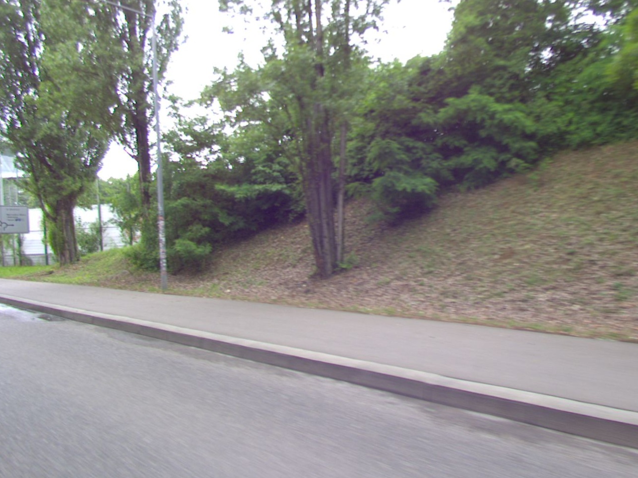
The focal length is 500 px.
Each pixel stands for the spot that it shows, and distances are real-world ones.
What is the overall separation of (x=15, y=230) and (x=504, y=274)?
34.0 metres

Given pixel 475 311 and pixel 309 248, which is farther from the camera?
pixel 309 248

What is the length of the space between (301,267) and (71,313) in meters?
6.00

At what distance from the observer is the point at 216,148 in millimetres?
21138

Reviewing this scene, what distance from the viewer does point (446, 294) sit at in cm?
1016

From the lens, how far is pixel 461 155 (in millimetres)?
14724

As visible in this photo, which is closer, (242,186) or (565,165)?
(565,165)

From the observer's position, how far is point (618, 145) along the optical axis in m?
12.6

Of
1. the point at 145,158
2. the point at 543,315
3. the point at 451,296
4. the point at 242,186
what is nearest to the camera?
the point at 543,315

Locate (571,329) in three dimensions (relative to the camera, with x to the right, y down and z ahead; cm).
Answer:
(362, 126, 685)

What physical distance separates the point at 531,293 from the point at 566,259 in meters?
1.21

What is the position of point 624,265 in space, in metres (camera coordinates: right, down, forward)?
(5.64, 0.47, 8.76)

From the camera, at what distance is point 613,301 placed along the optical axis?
313 inches

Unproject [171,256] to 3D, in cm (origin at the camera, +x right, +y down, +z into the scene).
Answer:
(-514, 62, 1787)

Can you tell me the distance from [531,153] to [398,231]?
4.38m

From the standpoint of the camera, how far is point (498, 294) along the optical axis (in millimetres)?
9426

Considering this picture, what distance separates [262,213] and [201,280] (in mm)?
3576

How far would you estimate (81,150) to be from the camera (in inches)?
1002

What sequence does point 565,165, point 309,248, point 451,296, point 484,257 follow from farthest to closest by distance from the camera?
point 309,248 > point 565,165 > point 484,257 > point 451,296

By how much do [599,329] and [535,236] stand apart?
4.06 meters

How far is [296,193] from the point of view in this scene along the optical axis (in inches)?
735

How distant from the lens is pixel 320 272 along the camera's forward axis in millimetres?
13252

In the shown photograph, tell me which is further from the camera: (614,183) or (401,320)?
(614,183)
